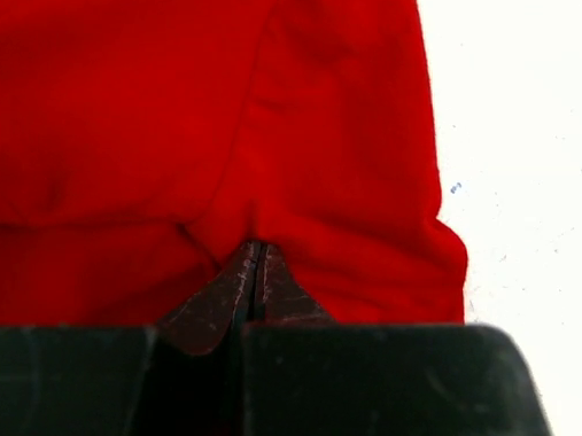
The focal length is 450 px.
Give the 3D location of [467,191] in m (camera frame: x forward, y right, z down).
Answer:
(0.206, 0.080, -0.012)

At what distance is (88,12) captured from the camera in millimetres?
122

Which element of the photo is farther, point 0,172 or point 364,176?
point 364,176

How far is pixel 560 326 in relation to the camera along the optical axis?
238 mm

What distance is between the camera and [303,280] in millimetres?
159

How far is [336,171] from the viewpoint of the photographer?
159mm

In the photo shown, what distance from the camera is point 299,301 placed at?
0.094 meters

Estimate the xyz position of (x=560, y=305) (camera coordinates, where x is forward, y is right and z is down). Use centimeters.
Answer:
(23.8, 14.0, 4.6)

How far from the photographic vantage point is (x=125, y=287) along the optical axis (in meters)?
0.129

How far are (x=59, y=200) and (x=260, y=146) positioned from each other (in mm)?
65

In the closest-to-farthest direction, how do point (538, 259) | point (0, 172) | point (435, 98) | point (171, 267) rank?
1. point (0, 172)
2. point (171, 267)
3. point (435, 98)
4. point (538, 259)

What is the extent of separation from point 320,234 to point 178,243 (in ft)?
0.161

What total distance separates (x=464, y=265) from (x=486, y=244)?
0.148 ft

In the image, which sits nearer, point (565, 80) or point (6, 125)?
point (6, 125)

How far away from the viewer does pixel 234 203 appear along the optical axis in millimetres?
145

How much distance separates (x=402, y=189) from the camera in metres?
0.162

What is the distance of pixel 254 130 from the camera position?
5.96 inches

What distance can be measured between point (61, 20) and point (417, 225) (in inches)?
5.10

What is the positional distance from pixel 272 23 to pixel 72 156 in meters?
0.082

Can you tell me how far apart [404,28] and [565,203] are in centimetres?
14.3

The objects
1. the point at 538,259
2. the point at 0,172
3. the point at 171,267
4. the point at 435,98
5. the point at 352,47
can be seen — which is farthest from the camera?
the point at 538,259

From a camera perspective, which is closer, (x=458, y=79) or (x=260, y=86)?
(x=260, y=86)

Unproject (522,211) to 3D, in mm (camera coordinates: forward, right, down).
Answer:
(224, 114, -3)
